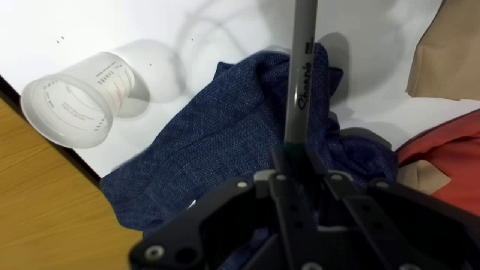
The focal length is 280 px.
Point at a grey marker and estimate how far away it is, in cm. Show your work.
Position in the image: (300, 74)
Endpoints: (289, 70), (312, 72)
Span in the image = √((312 - 289)² + (72 - 70)²) = 23 px
Actual span ≈ 1.2 cm
Depth = focal length × actual span / span in the image = 280 × 1.2 / 23 = 14.6 cm
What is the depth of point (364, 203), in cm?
10.1
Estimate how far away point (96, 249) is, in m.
0.686
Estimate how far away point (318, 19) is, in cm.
33.8
